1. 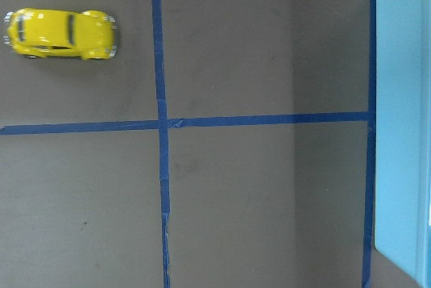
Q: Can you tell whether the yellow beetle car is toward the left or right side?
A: left
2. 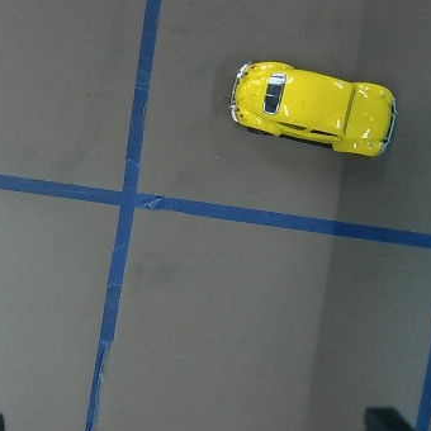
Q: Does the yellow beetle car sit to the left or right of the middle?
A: right
